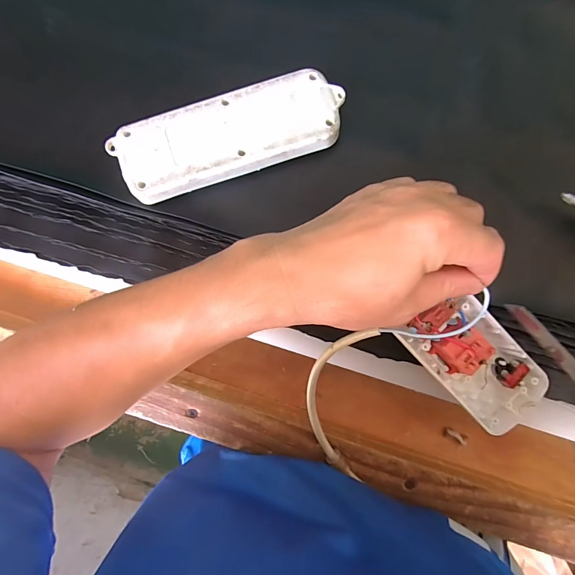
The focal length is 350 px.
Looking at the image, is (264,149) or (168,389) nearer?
(264,149)

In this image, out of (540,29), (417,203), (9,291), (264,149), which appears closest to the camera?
(417,203)

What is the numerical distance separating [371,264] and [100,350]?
0.143 meters

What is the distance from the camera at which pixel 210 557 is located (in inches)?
7.11

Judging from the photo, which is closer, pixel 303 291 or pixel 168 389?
pixel 303 291

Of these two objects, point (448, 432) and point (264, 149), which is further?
point (448, 432)

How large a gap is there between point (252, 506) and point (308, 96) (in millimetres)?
279

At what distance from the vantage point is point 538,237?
25.8cm

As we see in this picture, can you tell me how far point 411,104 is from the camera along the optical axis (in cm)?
26.1

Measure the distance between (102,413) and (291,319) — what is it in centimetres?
12.7

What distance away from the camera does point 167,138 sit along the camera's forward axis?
0.798 ft

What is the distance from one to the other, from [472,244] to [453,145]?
13.3 centimetres

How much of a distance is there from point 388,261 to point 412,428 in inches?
9.20

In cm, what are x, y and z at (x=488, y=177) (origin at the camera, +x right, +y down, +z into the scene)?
(15.1, -8.3, 26.1)

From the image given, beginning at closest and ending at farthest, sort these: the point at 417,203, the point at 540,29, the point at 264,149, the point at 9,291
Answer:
the point at 417,203 < the point at 264,149 < the point at 540,29 < the point at 9,291

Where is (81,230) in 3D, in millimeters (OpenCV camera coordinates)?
(-168, -46, 282)

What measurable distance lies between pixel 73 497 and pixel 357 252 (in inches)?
55.17

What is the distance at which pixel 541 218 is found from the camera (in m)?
0.256

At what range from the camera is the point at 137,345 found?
177mm

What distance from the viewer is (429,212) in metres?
0.159

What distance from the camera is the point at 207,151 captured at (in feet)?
0.789

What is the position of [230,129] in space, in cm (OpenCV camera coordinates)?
(-4.0, -11.1, 24.2)

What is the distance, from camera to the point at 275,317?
0.168m
